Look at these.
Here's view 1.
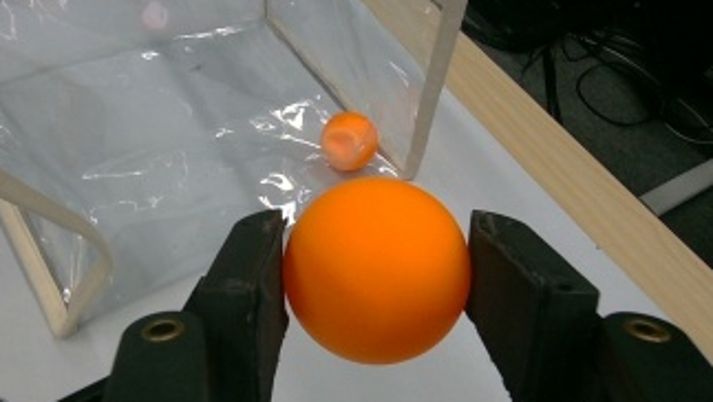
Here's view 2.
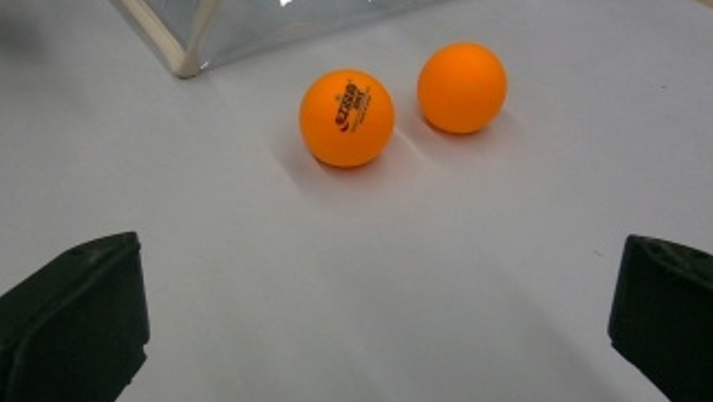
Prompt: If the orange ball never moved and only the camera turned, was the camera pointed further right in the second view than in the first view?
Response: no

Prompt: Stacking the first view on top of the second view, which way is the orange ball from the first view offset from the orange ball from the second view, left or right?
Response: left

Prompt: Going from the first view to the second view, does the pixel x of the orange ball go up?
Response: yes

